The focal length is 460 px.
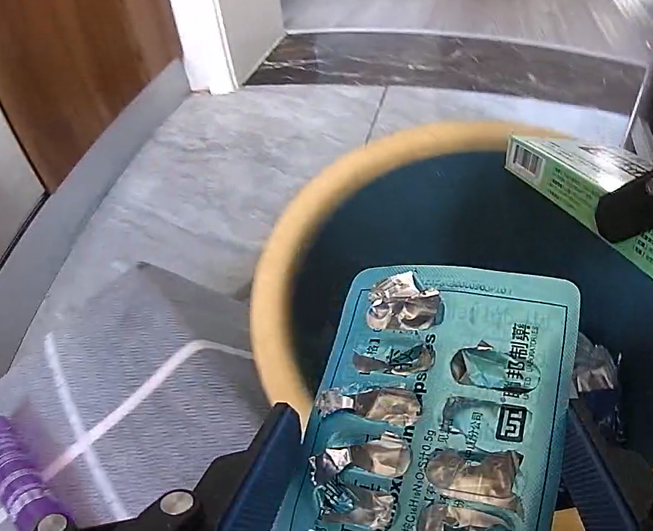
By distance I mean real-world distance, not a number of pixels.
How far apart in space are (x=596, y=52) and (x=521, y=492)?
1143 mm

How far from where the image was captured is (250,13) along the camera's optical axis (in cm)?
88.9

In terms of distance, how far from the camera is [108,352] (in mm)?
252

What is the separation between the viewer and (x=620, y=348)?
275 millimetres

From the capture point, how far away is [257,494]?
0.08 metres

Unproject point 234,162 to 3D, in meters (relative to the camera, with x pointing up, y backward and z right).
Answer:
(0.167, -0.736, -0.155)

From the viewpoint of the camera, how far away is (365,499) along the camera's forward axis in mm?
95

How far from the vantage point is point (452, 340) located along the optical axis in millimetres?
112

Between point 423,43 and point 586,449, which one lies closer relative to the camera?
point 586,449

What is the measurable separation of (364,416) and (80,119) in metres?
0.73

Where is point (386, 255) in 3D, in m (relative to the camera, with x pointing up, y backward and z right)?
(0.007, -0.319, 0.041)

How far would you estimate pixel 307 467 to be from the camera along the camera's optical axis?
10.5 centimetres

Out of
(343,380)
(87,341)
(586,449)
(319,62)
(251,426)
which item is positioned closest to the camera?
(586,449)

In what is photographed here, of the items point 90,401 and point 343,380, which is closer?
point 343,380

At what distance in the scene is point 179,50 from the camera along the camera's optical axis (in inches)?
33.48

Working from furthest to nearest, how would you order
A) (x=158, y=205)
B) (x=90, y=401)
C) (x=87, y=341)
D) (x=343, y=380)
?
(x=158, y=205)
(x=87, y=341)
(x=90, y=401)
(x=343, y=380)

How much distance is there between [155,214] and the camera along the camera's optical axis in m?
0.69

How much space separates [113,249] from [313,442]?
64.0 centimetres

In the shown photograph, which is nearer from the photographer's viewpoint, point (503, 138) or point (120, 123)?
point (503, 138)

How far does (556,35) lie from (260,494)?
1.21m

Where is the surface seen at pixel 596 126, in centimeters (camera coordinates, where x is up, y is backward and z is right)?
(25.5, -68.3, 46.0)

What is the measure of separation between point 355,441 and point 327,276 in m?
0.17

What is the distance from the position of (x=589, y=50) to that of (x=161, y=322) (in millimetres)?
1094
